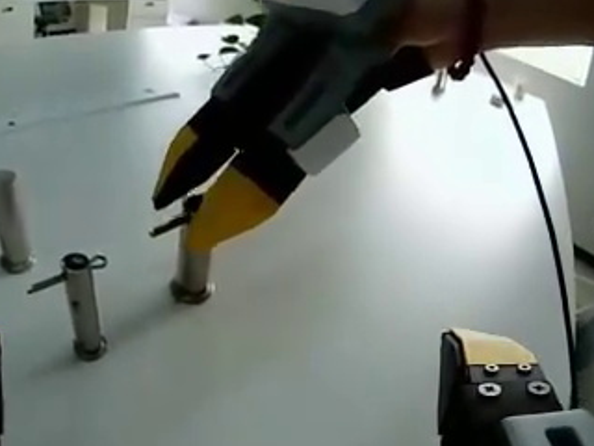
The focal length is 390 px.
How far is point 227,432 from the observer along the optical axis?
16.6 cm

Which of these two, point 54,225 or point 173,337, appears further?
point 54,225

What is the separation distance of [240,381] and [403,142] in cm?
45.7

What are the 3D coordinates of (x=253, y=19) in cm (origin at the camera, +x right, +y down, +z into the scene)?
(-7.8, -42.3, 74.3)

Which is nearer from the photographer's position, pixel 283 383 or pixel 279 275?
pixel 283 383

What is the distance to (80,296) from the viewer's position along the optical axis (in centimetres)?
15.1

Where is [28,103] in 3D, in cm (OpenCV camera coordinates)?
(-35.2, -15.3, 41.5)

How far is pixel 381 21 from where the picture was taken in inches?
6.30

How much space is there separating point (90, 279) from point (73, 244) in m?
0.11

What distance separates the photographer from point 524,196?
49.5 cm

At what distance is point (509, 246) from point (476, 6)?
0.890 feet

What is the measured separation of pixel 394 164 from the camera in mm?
478

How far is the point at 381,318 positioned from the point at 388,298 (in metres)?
0.02

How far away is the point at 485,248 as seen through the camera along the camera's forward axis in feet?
1.17

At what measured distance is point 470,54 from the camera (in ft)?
0.63

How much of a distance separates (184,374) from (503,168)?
57.4 centimetres

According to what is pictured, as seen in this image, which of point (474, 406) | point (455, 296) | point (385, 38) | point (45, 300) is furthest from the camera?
point (455, 296)

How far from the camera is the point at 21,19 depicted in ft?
6.41

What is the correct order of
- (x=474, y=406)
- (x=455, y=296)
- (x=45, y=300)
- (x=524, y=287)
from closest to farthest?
(x=474, y=406) → (x=45, y=300) → (x=455, y=296) → (x=524, y=287)

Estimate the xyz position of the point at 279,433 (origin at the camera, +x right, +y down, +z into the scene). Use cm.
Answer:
(-0.3, 10.2, 17.2)

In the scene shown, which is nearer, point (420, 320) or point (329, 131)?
point (329, 131)

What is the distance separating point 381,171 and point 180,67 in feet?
1.48

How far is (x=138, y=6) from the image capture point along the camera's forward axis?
109.72 inches
